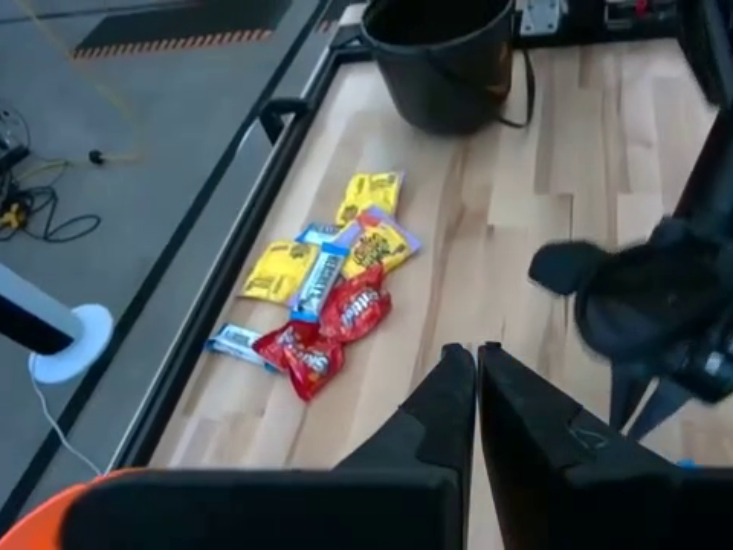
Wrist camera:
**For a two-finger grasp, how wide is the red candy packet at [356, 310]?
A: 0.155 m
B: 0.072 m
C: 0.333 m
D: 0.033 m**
B

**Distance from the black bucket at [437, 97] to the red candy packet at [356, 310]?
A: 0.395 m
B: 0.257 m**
B

